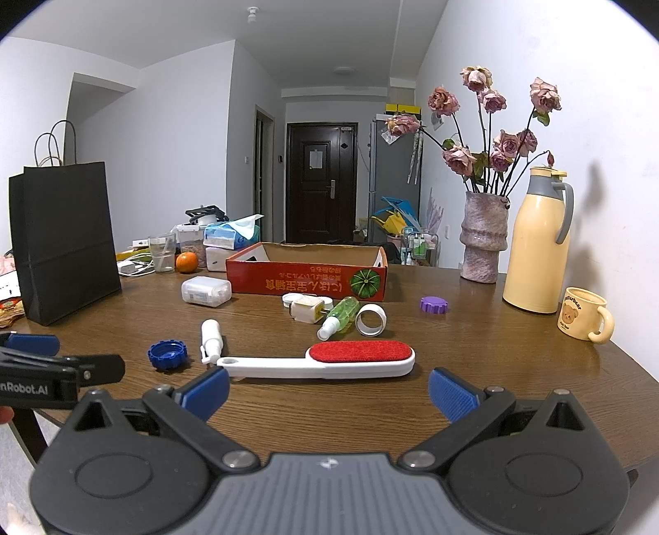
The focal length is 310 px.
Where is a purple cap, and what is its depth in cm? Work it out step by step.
Location: (433, 305)
Opposite edges: (419, 304), (448, 306)
Apparent size = sqrt((448 - 419)**2 + (306 - 304)**2) = 29 px
Real size ~ 5.4 cm
Distance = focal length * real size / apparent size = 310 * 5.4 / 29 = 57.7 cm
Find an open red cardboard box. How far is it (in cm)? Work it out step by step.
Location: (307, 281)
Opposite edges: (226, 264), (387, 275)
Apparent size = sqrt((387 - 226)**2 + (275 - 264)**2) = 161 px
Real size ~ 32.0 cm
Distance = focal length * real size / apparent size = 310 * 32.0 / 161 = 61.6 cm
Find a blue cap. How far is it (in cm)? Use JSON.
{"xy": [168, 355], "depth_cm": 33.7}
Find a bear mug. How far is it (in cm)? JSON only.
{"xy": [583, 314], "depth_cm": 41.1}
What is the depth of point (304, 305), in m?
0.48
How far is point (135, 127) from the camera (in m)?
2.57
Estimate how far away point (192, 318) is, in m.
0.49
